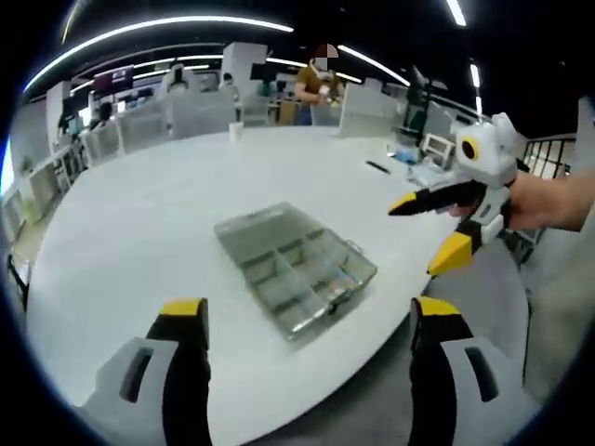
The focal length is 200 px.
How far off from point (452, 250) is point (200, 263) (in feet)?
1.13

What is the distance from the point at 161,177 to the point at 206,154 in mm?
236

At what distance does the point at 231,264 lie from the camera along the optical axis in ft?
0.99

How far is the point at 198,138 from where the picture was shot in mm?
888

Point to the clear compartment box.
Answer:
(296,268)

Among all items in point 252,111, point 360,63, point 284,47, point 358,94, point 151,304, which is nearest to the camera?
point 151,304

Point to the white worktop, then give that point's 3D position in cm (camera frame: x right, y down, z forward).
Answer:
(138, 215), at (-40.5, -0.4, 35.2)

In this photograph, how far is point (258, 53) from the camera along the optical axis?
3283 mm

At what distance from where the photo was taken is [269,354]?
19.5 centimetres

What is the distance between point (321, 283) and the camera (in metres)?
0.30

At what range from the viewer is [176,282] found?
0.25 metres

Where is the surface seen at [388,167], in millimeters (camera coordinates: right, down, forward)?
(374, -224, 829)

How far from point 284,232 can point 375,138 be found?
4.448 ft

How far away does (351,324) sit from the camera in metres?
0.24

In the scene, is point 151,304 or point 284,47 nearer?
point 151,304

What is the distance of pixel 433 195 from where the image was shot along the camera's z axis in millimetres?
218

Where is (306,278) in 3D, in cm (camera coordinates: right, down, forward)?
(0.1, 9.7, 30.2)

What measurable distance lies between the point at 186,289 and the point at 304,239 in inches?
8.09

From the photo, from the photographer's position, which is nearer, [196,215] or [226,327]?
[226,327]
